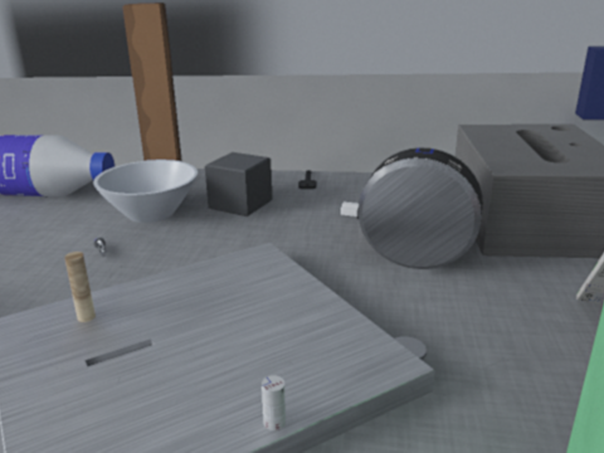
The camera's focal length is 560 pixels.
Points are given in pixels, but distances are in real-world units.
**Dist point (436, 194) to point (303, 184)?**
Around 20.9 centimetres.

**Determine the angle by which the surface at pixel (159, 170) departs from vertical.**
Around 31 deg.

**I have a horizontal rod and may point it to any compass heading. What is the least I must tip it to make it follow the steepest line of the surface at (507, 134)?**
Around 0 deg.

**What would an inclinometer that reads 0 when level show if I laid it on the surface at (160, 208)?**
Around 54 deg.

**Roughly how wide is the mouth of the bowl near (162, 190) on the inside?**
Around 8.8 centimetres.

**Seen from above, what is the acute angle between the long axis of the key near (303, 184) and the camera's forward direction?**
Around 3 deg.

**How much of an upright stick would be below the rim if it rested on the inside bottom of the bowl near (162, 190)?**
Around 3.1 centimetres.

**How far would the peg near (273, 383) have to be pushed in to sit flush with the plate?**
Around 2.3 centimetres.

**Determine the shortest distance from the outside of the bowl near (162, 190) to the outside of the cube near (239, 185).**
Around 0.7 centimetres.

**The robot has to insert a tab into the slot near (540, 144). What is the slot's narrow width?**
Around 1.9 centimetres.

